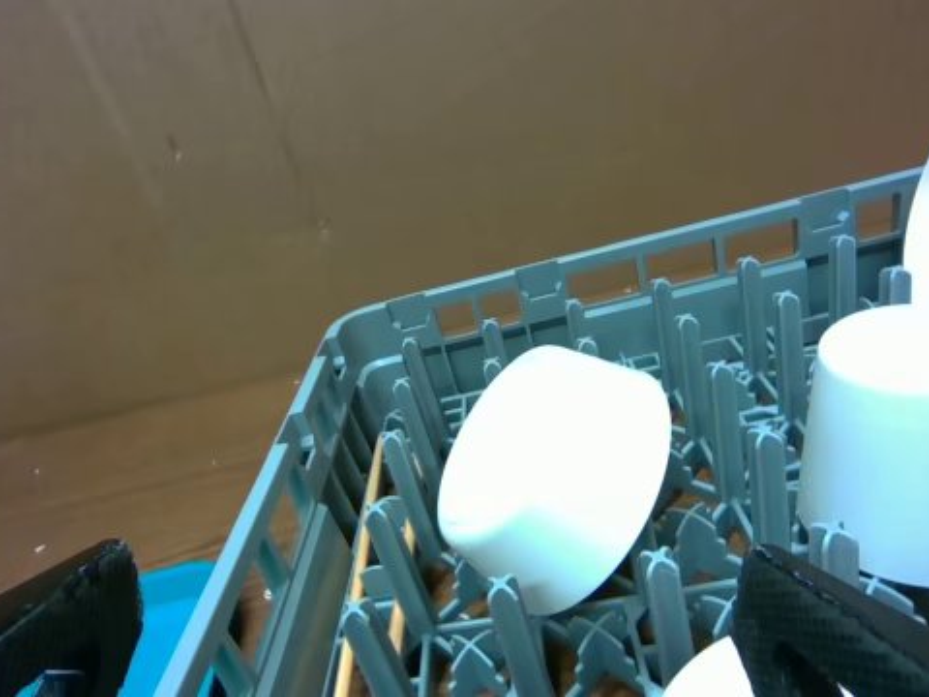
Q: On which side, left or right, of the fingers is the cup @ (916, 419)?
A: Right.
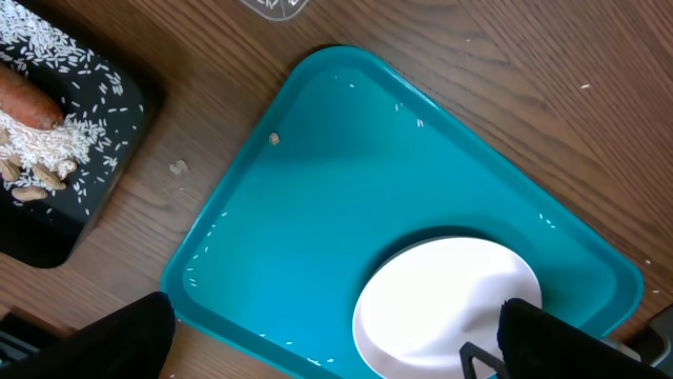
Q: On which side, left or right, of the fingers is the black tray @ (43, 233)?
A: Left.
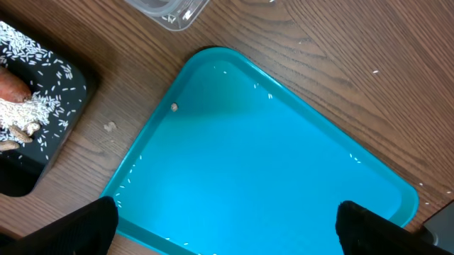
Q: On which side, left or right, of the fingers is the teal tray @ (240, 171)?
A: Right.
